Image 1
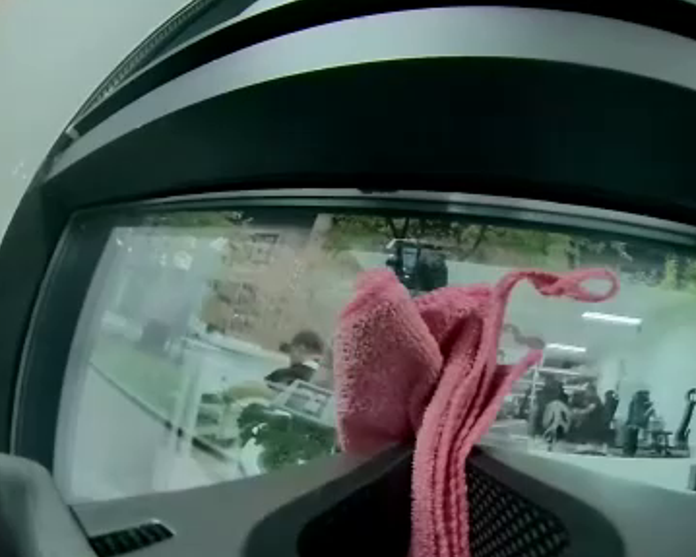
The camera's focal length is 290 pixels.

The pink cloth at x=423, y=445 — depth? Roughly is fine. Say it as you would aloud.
Nine centimetres.
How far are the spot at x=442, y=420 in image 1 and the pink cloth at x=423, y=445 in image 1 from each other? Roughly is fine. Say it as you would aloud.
One centimetre.
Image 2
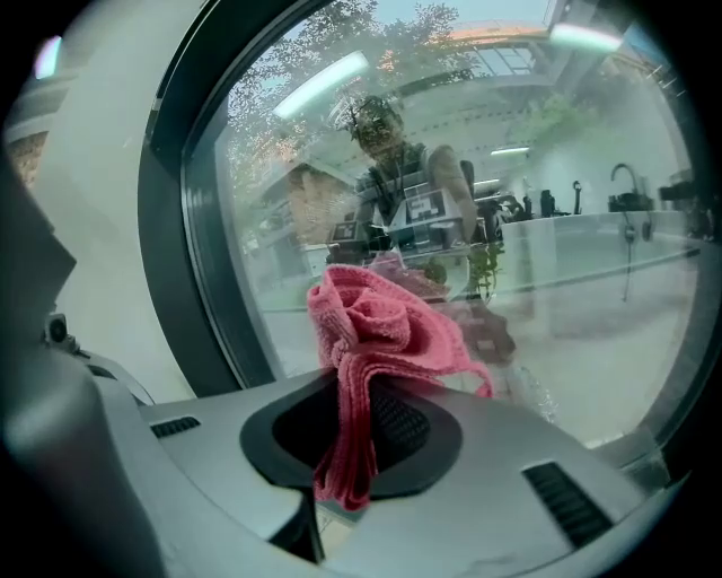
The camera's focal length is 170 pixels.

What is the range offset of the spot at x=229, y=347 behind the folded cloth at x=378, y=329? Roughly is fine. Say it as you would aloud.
Twenty-one centimetres.
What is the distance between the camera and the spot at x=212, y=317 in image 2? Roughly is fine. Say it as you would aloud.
Twenty-nine centimetres.
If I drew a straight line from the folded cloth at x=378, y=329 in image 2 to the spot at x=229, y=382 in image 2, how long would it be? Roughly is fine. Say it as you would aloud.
Forty centimetres.
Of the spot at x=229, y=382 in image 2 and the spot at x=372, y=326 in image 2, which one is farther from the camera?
The spot at x=229, y=382 in image 2.
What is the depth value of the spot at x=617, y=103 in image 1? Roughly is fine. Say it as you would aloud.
Seven centimetres.
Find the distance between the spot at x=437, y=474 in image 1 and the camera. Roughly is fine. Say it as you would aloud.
Eight centimetres.
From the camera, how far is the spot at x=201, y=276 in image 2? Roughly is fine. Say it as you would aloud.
Twenty-seven centimetres.
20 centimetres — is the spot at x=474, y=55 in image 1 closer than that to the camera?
Yep.
